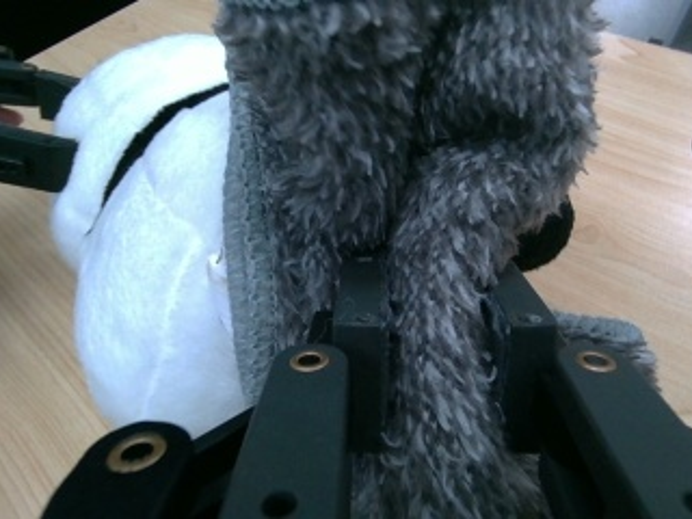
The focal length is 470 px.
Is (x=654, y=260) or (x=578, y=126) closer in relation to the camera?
(x=578, y=126)

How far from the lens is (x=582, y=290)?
0.223 meters

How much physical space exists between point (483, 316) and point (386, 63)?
0.153 feet

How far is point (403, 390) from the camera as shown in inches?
3.07

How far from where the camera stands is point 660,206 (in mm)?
243

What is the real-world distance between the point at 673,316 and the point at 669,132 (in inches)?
5.24

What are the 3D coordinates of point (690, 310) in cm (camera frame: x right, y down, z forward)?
(16.2, 2.4, 20.7)

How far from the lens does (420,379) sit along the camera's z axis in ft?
0.250

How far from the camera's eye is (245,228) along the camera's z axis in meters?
0.096

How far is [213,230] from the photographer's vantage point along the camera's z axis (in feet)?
0.418

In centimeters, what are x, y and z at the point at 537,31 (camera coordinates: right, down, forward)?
(3.2, -3.8, 7.6)

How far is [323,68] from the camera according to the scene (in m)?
0.079

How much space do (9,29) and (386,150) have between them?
0.631 m

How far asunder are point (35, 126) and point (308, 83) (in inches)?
15.87

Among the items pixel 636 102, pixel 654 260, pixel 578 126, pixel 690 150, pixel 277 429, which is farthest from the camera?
pixel 636 102

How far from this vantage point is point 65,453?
0.226 metres

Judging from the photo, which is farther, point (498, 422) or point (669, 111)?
point (669, 111)

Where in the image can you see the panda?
[148, 269]
